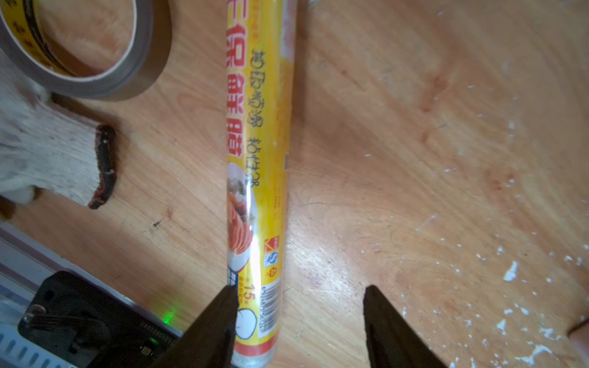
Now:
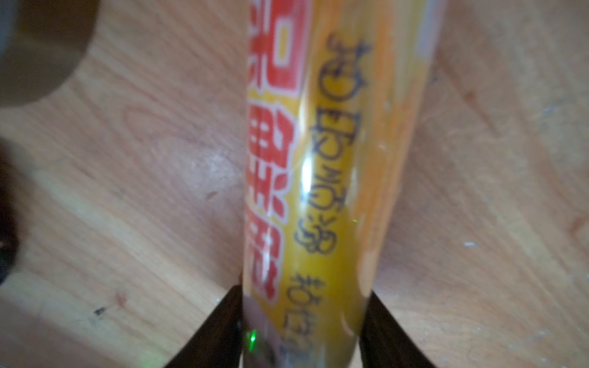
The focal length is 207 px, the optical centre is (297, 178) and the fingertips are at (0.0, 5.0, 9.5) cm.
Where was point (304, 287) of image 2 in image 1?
[253, 143]
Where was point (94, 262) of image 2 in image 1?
[156, 187]
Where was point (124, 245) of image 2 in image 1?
[174, 174]
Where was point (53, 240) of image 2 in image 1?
[135, 174]
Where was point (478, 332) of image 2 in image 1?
[391, 219]
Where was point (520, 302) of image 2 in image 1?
[411, 193]
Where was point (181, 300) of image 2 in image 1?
[205, 210]
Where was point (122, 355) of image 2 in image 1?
[167, 258]
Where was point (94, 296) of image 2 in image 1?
[154, 212]
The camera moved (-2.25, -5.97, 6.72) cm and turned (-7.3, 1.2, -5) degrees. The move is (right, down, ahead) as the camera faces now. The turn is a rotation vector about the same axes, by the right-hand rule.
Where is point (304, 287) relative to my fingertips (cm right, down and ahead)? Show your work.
Match in image 1: (253, 143)
Lens distortion: small
With the camera's turn undone = (253, 143) rotated by (7.3, -1.2, 5) degrees = (251, 111)
Disparity in y = 111 - 287 = -176 px
Pixels from centre = 111 - 178 = -67 px
Depth = (focal length × move down - pixels from centre × move ahead) / disparity = (207 × (-5.97) - (-67) × 6.72) / (-176) = (-1235.79 - (-450.24)) / (-176) = -785.55 / (-176) = 4.5 cm
Right of the camera ≈ 0.2 cm
Down from the camera ≈ 2.2 cm
Offset = (right, down, depth) - fingertips = (0.2, 2.2, 4.5) - (0.0, 5.0, 9.5) = (0.2, -2.8, -5.0) cm
Between the fingers? no
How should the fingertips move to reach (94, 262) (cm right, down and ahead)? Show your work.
Match in image 1: (156, 187)
Lens distortion: small
With the camera's turn undone = (156, 187) rotated by (7.3, -1.2, 5) degrees = (150, 148)
Disparity in y = 148 - 262 = -114 px
Pixels from centre = 148 - 178 = -30 px
Depth = (focal length × move down - pixels from centre × move ahead) / disparity = (207 × (-5.97) - (-30) × 6.72) / (-114) = (-1235.79 - (-201.6)) / (-114) = -1034.19 / (-114) = 9.1 cm
Right of the camera ≈ -9.0 cm
Down from the camera ≈ 3.5 cm
Offset = (right, down, depth) - fingertips = (-9.0, 3.5, 9.1) - (0.0, 5.0, 9.5) = (-9.0, -1.5, -0.4) cm
Between the fingers? no
